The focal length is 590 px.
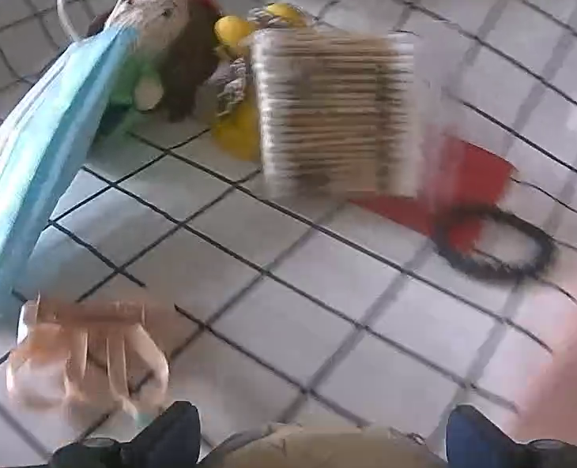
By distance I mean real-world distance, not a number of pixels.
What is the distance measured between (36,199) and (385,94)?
158 millimetres

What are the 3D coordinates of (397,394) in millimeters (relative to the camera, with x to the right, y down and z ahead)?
(40, 59, 210)

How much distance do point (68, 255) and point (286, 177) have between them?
0.350 ft

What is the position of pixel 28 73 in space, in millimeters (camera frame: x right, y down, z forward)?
(-182, -115, 377)

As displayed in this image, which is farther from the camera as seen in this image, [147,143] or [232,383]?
[147,143]

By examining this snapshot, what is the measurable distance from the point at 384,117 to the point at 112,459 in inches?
8.12

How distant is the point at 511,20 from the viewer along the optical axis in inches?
13.13

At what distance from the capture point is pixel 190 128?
333 mm

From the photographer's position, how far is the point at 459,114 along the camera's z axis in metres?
0.353

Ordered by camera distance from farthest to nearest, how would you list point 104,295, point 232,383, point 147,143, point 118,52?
point 147,143, point 118,52, point 104,295, point 232,383

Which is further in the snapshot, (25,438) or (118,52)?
(118,52)

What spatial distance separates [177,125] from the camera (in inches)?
13.06

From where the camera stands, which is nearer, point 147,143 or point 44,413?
point 44,413

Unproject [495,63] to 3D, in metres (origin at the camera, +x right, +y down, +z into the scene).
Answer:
(0.127, -0.107, 0.340)

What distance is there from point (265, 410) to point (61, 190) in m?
0.129

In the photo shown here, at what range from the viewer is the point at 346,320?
237 millimetres

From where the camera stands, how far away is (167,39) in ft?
1.043

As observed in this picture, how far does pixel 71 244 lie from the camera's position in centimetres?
25.9

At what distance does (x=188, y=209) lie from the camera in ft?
0.935

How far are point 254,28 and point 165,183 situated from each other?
9.3cm

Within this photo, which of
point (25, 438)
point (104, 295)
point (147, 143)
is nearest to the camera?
point (25, 438)

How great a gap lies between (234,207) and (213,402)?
0.372 ft

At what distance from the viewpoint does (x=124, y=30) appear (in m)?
0.280
